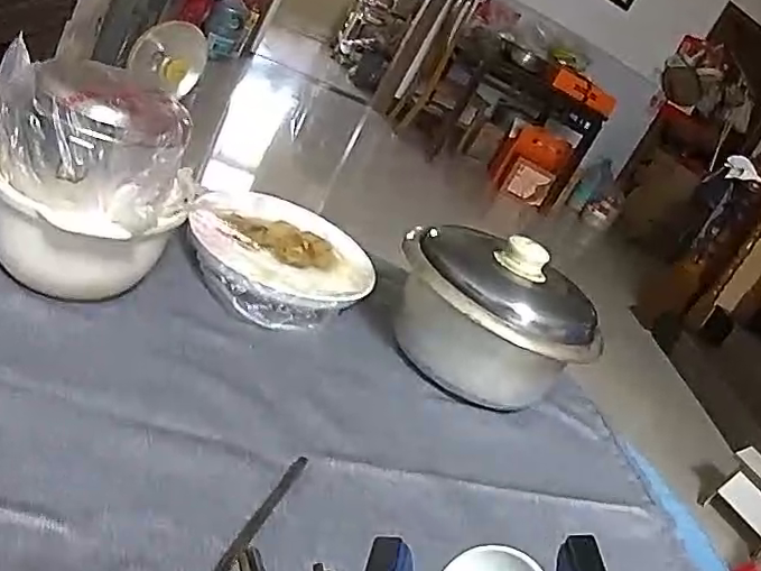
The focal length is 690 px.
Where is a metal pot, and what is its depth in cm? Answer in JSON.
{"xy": [492, 322], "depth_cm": 59.1}
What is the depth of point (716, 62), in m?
4.638
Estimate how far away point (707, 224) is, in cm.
319.7
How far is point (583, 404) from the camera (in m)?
0.777
